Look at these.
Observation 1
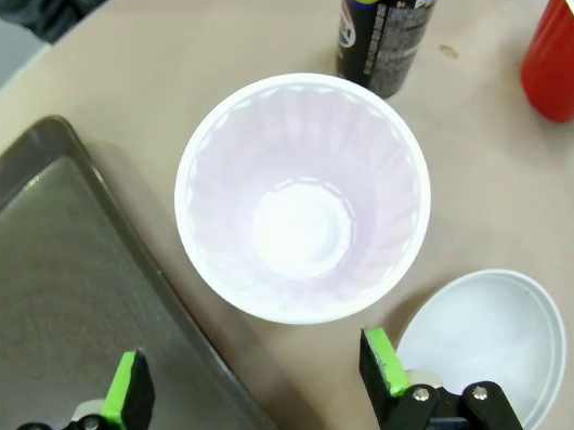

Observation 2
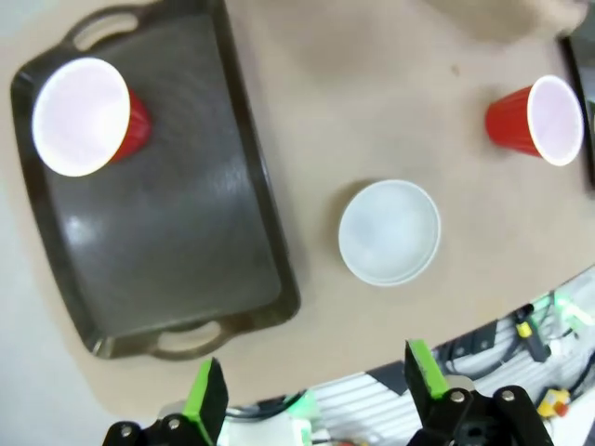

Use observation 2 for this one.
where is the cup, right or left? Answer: left
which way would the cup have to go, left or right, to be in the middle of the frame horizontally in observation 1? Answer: left
